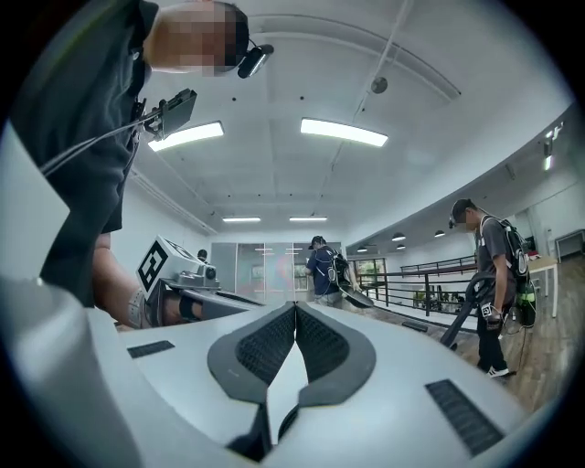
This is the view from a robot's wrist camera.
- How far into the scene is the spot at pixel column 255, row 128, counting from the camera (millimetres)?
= 2109
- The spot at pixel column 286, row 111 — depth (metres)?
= 1.829
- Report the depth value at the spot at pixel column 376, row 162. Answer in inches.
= 112.3
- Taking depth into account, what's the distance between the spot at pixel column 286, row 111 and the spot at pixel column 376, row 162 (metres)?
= 2.356
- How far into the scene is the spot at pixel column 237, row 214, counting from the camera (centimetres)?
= 534.9
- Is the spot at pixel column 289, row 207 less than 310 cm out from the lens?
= no
